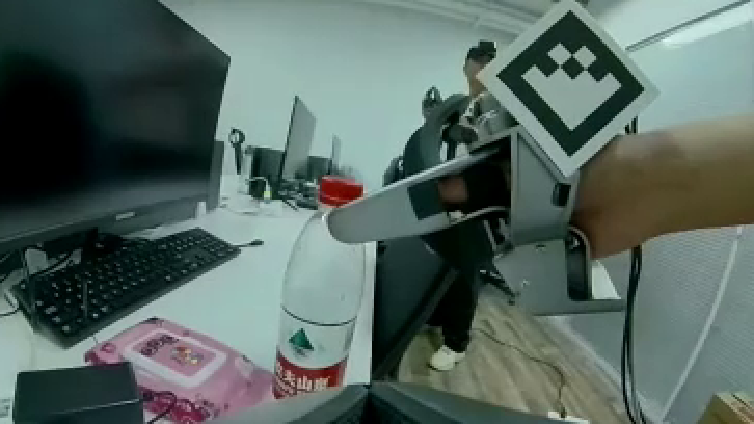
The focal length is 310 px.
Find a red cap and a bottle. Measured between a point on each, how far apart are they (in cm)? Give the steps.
Red cap: pixel (335, 192), depth ≈ 21.7 cm
Bottle: pixel (325, 273), depth ≈ 21.5 cm
Offset in the image plane ≈ 5.7 cm
Depth offset = 21.7 - 21.5 = 0.2 cm
Distance = √(offset in the image plane² + depth offset²) = √(5.7² + 0.2²) = 5.7 cm
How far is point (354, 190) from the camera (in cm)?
22.1
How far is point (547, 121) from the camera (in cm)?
12.1
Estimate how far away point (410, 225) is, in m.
0.169
